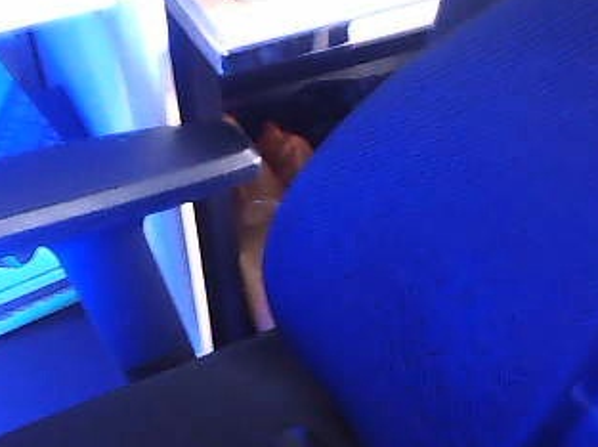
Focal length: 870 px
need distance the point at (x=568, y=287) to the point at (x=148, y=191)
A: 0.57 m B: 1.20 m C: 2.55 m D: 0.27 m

D

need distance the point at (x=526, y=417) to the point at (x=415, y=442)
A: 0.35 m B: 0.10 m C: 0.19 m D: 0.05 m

B

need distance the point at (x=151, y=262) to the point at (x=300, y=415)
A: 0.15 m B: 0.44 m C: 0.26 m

A

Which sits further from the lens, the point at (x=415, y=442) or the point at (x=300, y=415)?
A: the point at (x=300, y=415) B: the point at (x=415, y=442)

A

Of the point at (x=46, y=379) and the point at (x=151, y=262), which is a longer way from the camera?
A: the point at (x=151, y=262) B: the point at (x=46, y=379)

B

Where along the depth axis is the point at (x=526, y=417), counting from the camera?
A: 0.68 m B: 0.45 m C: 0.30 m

B

